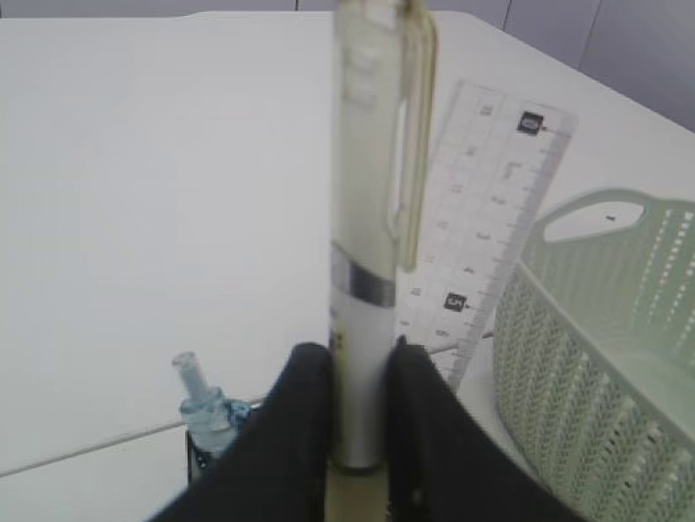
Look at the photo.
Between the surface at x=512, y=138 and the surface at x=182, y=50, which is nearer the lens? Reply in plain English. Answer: Should be the surface at x=512, y=138.
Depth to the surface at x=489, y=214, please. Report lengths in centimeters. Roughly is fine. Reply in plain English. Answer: I'd say 16 centimetres.
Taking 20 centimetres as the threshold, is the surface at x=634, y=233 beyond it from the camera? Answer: Yes
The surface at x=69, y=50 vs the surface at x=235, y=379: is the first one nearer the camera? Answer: No
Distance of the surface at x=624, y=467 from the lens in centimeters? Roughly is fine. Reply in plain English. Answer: That's 24 centimetres.
